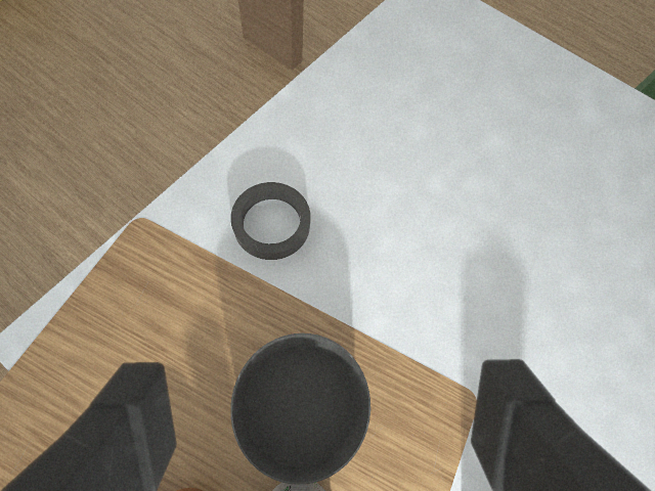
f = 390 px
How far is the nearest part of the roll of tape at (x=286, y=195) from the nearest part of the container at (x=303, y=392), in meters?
0.11 m.
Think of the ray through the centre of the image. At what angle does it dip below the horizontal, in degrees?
68°.
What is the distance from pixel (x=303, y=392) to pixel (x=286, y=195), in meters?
0.25 m.
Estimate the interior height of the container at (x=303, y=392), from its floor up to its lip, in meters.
0.06 m.
